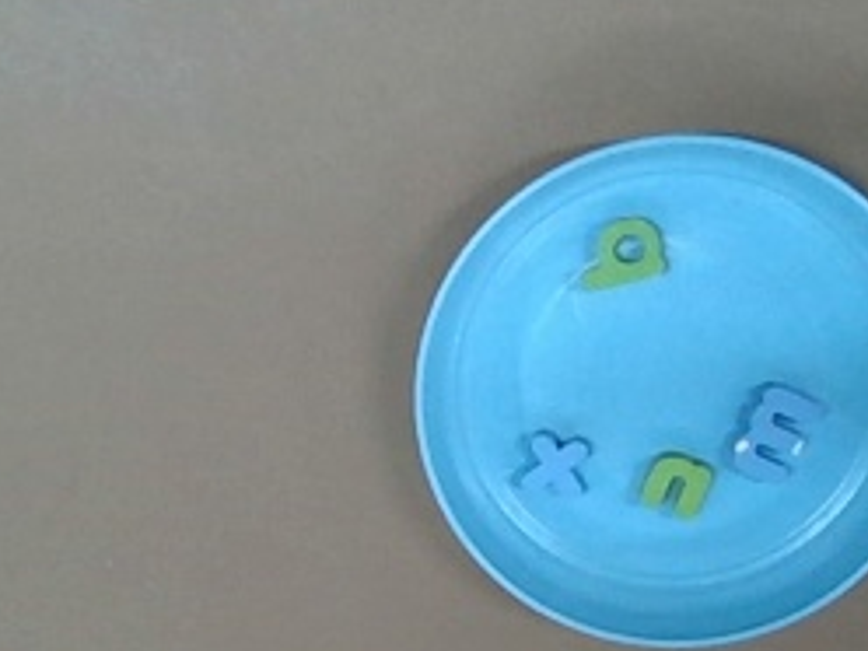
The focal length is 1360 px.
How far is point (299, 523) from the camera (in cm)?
55.9
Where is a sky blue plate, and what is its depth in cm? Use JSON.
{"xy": [684, 376], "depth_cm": 52.9}
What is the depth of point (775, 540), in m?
0.542
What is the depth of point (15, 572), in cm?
57.3
